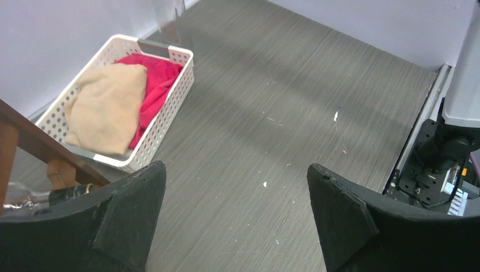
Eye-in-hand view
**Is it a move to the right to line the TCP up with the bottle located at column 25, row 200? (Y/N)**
N

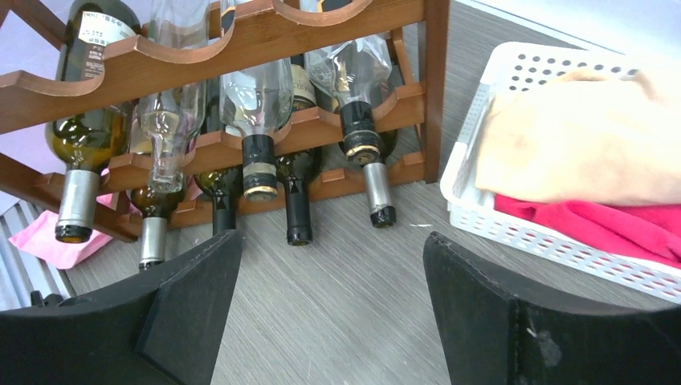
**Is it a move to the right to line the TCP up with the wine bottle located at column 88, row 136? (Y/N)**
N

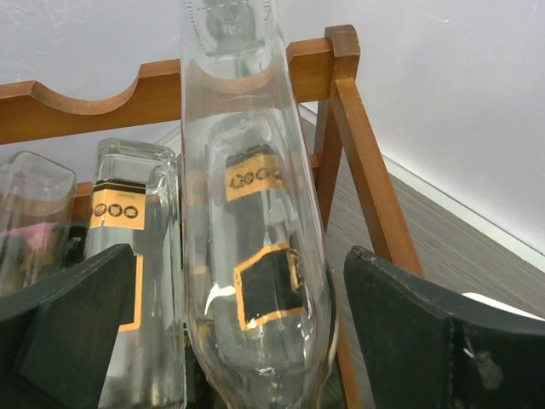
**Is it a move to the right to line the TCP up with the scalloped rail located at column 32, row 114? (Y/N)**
N

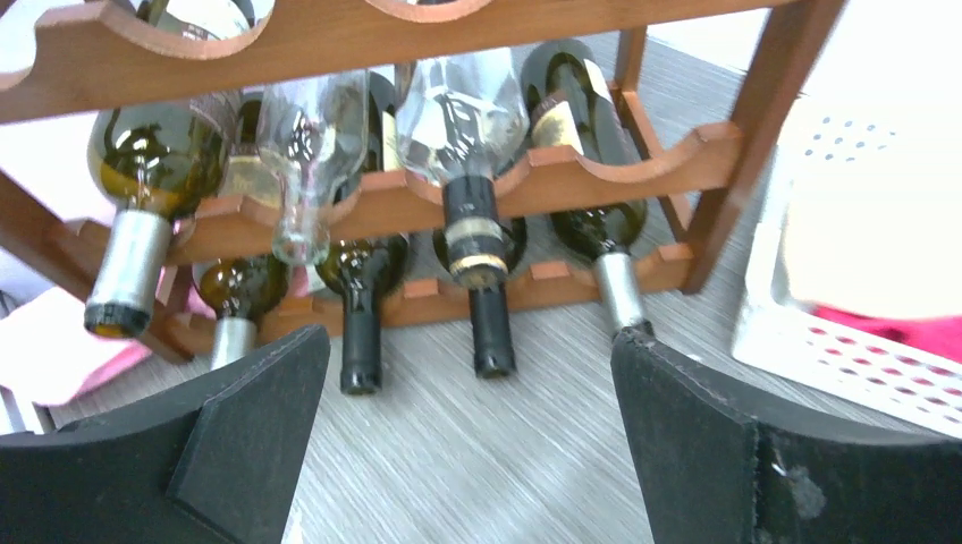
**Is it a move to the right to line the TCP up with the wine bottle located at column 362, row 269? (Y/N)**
N

